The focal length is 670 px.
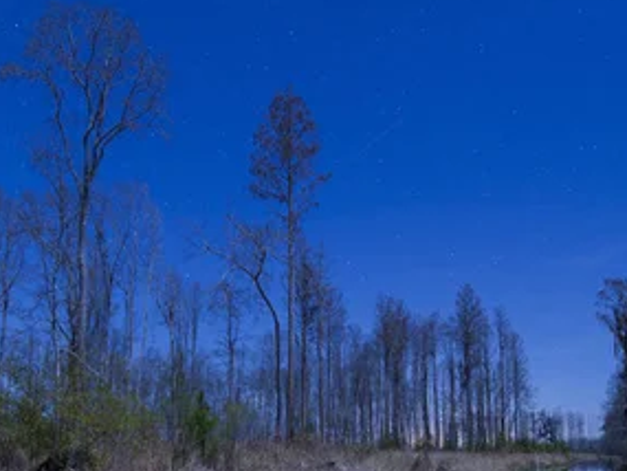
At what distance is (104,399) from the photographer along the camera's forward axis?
14.9 meters

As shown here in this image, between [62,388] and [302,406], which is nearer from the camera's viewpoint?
[62,388]

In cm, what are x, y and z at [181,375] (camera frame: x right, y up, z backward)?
(-413, -434, -2005)

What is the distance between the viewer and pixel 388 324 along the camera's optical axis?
5492 centimetres

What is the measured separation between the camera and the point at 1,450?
14.2 meters

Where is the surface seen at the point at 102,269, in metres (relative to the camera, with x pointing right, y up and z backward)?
(-11.05, -1.81, -33.75)

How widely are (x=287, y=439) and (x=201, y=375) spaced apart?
22615 mm

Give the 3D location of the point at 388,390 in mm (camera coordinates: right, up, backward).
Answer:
(6201, -13418, -57206)

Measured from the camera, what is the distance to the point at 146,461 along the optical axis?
16.1m

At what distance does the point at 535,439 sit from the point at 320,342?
3491 cm

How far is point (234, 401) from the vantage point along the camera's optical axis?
19947 mm

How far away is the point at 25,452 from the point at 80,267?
5.65 m

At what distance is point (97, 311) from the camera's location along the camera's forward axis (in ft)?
110

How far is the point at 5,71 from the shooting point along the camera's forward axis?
18876 mm

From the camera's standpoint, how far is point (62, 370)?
15321 mm

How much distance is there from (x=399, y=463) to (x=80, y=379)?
17.3m

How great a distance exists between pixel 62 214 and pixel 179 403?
1356 cm

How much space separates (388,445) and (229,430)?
2274cm

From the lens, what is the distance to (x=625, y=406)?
128 feet
